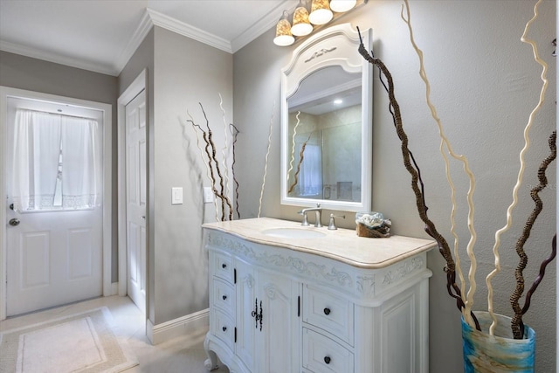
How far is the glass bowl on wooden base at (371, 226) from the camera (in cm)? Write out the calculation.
Edge pixels: (356, 224), (391, 224)
Actual size ≈ 17.4 cm
Size in the image = 391 − 356 = 35 px
Focal length ≈ 270 px
Depth = focal length × actual size ÷ size in the image = 270 × 17.4 ÷ 35 = 134.2 cm
